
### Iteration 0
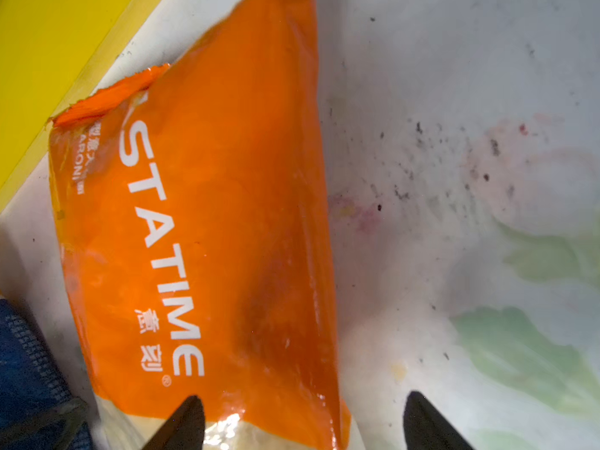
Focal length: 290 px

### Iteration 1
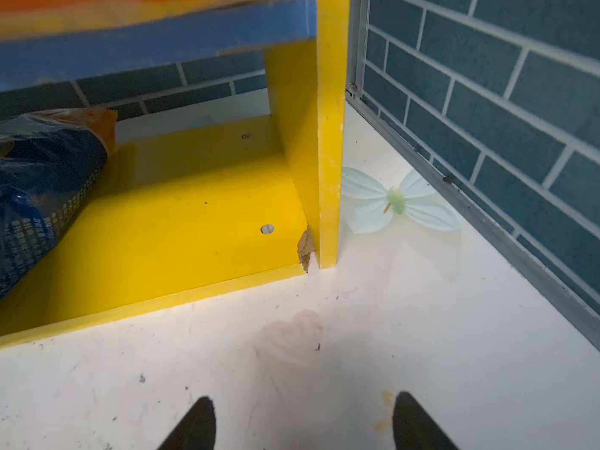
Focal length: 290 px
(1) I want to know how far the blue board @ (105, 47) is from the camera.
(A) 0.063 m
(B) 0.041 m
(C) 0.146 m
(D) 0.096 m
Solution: (D)
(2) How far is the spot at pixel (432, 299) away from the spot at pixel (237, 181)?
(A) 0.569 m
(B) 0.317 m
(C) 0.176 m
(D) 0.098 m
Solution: (C)
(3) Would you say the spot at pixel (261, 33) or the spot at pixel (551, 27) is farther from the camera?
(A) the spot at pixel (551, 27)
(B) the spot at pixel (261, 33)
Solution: (A)
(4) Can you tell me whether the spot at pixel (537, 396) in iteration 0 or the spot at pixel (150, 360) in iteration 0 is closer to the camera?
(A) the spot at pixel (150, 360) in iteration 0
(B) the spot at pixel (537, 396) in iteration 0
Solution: (B)
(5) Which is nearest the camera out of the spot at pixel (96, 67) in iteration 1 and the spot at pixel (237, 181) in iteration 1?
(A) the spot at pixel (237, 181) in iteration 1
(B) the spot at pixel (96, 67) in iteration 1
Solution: (B)
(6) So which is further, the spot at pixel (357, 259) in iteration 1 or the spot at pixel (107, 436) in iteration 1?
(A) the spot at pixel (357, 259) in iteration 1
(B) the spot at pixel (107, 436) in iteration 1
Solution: (A)
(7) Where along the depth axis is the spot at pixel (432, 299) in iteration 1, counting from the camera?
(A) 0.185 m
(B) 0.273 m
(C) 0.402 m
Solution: (A)
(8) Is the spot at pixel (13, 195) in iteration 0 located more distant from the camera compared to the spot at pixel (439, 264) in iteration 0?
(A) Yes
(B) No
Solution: (A)
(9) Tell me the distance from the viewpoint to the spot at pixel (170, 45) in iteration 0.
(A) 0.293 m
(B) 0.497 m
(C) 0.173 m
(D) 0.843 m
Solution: (C)
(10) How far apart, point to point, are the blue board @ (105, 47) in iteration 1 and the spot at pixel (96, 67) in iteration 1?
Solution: 0.008 m
